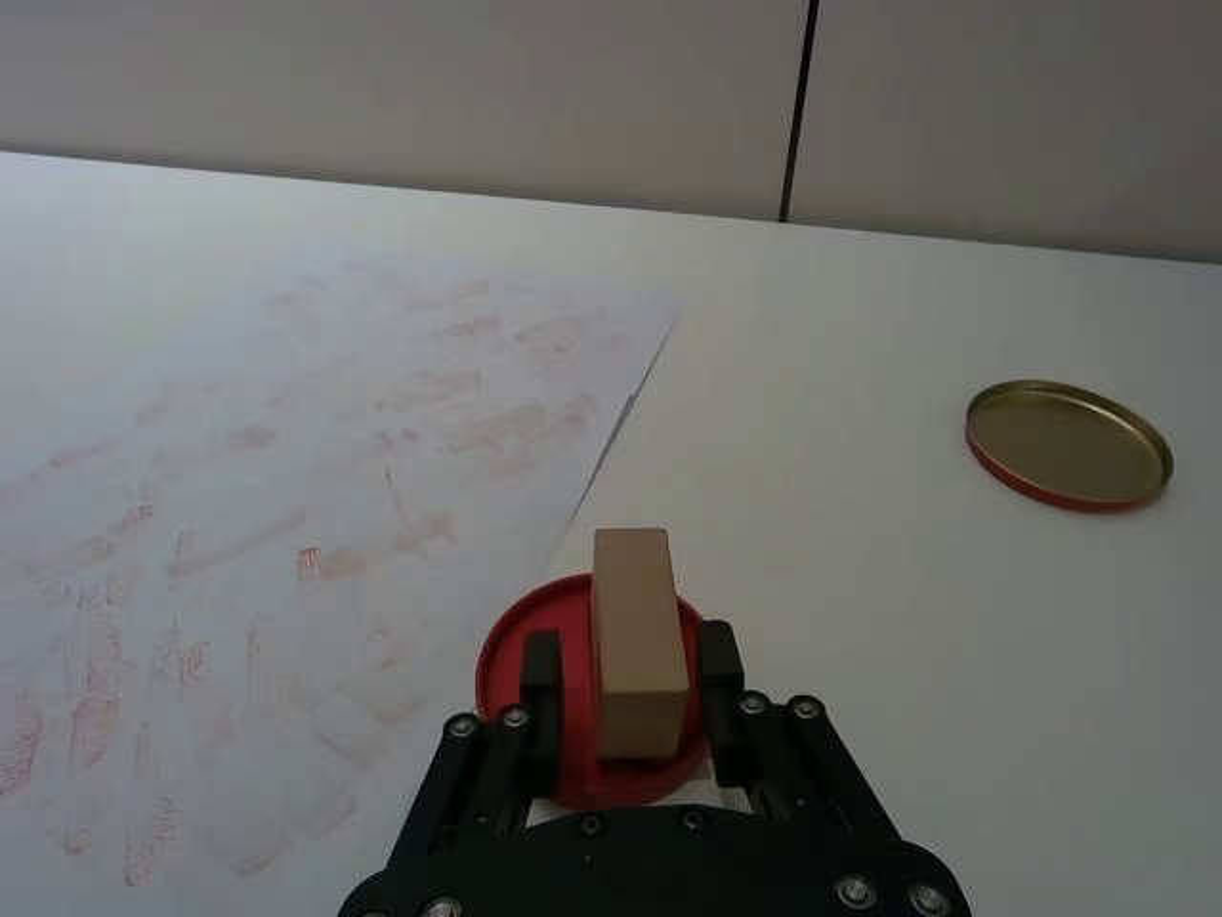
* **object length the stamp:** 5.1 cm
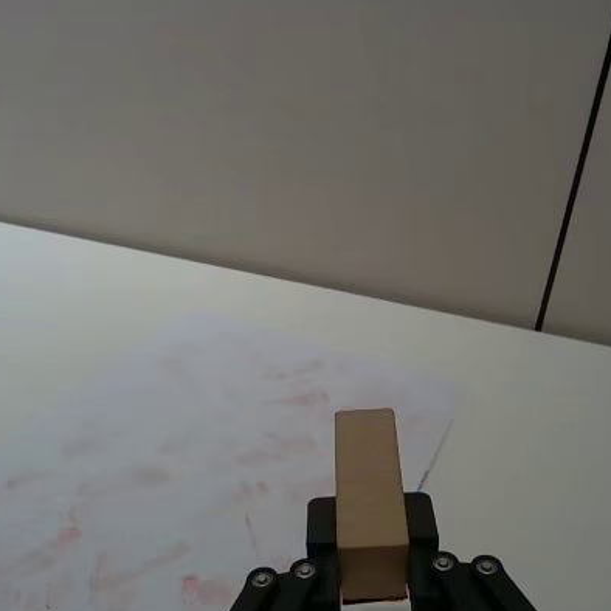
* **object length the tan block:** 5.2 cm
